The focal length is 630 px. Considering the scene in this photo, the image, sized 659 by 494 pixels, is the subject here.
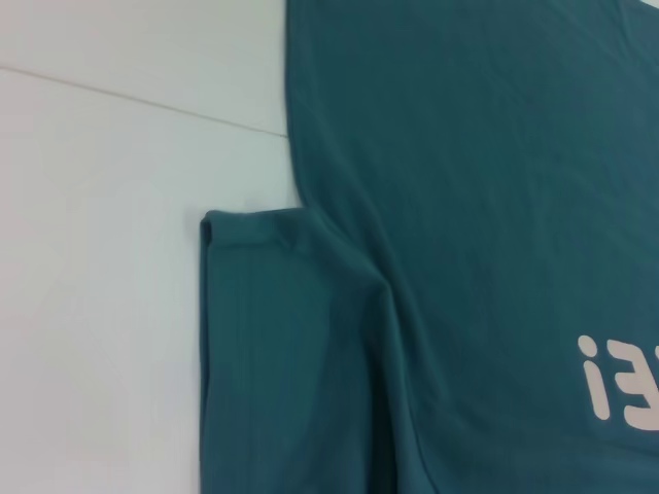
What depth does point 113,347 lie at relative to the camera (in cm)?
25.8

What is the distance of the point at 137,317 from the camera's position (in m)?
0.27

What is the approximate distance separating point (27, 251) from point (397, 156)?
22.2 cm

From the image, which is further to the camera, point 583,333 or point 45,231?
point 583,333

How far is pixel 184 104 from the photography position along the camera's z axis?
0.35m

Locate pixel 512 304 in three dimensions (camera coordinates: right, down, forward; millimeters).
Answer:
(108, 31, 360)

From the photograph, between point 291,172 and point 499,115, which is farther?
point 499,115

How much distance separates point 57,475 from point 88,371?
41 millimetres

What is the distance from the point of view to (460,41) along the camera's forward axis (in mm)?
498

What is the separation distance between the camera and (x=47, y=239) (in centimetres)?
27.3

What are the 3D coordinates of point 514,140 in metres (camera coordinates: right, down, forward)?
(0.137, -0.079, 0.452)

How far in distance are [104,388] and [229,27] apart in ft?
0.82

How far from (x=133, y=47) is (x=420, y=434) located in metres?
0.26

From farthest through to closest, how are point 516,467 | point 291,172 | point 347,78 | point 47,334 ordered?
point 347,78 → point 291,172 → point 516,467 → point 47,334

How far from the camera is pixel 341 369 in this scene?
0.29 meters

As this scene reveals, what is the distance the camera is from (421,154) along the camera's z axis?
404mm

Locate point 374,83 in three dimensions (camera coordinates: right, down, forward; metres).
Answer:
(0.035, -0.113, 0.425)

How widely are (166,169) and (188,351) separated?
0.10 meters

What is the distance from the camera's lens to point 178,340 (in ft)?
0.89

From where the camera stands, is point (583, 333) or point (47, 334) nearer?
point (47, 334)

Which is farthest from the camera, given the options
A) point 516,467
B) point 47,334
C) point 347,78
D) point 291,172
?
point 347,78

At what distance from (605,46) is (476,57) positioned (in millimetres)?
180

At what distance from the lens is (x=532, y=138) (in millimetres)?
463
